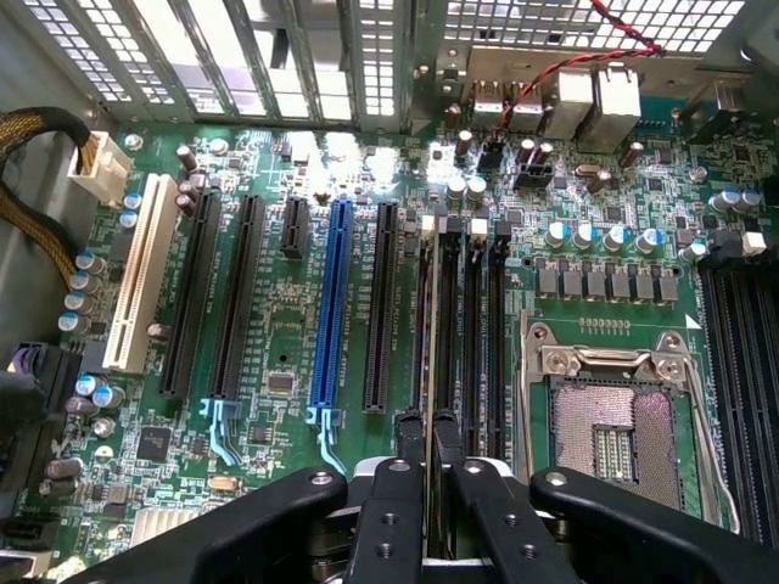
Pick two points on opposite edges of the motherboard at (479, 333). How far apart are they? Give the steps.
Actual span: about 26.6 cm
Opposite edges: (79, 353), (706, 322)
Span in the image = sqrt((706 - 79)^2 + (353 - 322)^2) = 628 px
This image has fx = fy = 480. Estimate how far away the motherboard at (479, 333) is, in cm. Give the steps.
Depth = focal length * actual span / span in the image = 480 * 26.6 / 628 = 20.3 cm
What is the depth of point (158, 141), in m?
0.230
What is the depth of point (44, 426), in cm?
17.7
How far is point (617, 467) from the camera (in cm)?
18.5
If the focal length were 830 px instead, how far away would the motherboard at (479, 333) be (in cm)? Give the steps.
Depth = focal length * actual span / span in the image = 830 * 26.6 / 628 = 35.2 cm
